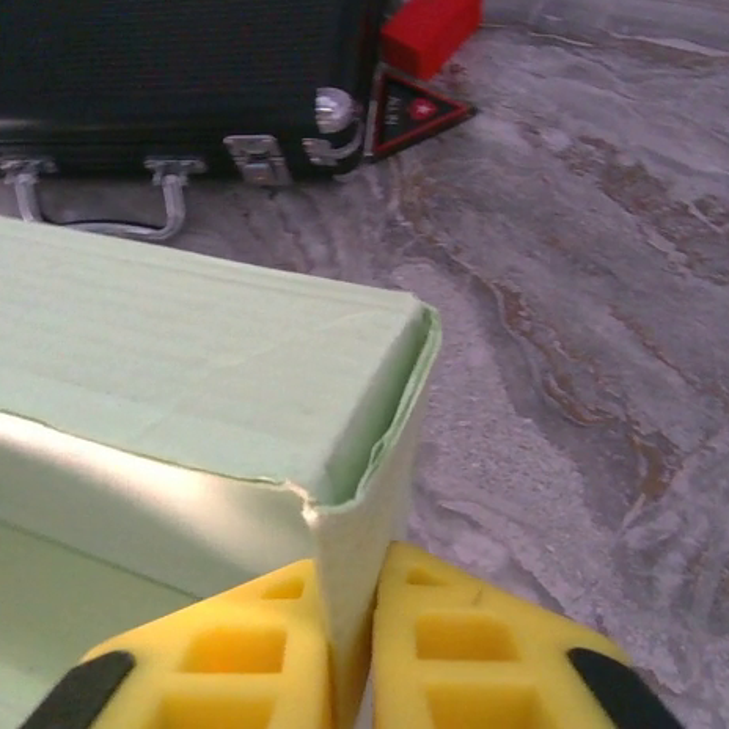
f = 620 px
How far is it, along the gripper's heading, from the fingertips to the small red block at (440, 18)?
About 32.5 cm, forward only.

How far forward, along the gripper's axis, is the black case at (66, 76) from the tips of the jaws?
Something like 29.3 cm.

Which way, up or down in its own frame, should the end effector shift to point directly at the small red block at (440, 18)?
Move up.

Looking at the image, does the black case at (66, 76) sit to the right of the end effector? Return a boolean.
False

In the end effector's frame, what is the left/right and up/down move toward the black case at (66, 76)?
Shift 15.0 cm to the left and 6.7 cm up.

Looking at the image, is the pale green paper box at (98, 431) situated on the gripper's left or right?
I'm going with left.

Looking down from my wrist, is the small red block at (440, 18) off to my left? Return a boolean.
False

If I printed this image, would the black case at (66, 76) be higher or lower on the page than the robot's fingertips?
The black case at (66, 76) is higher in the image.

